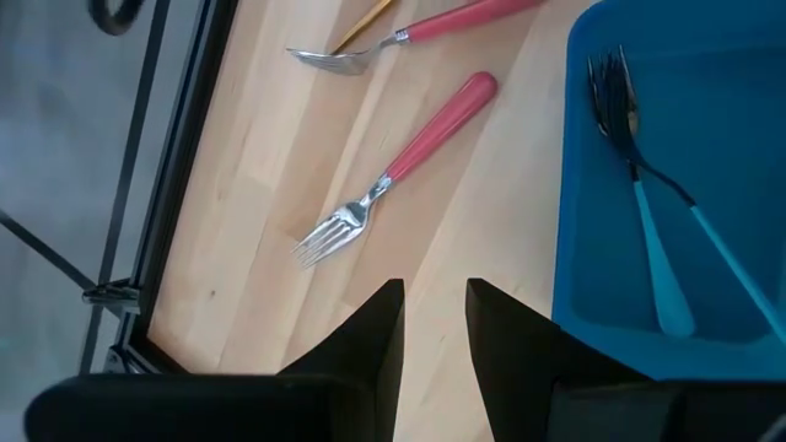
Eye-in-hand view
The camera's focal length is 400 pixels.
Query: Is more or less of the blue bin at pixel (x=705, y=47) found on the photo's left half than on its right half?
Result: less
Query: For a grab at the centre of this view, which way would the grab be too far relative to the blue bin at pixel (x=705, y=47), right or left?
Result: left
